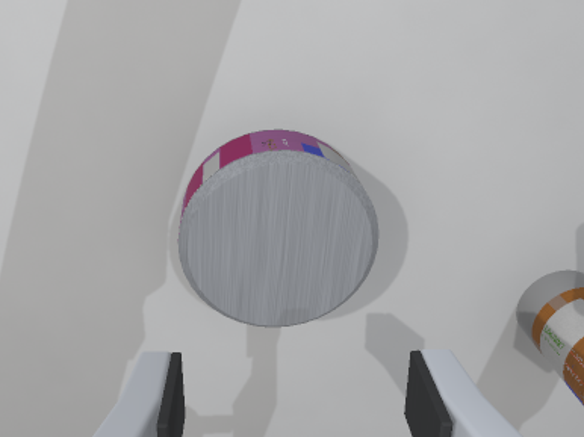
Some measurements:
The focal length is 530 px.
Prompt: Move the jaws to point at the spot at [448, 5]: how far each way in centimetres? Round it.
Response: right by 7 centimeters; up by 9 centimeters

Prompt: Which is closer to the gripper's jaws: the spot at [365, 43], or the can?
Response: the can

Prompt: how far ahead of the gripper tips is the spot at [448, 5] along its axis
[centimetres] Round it.
Response: 12 centimeters

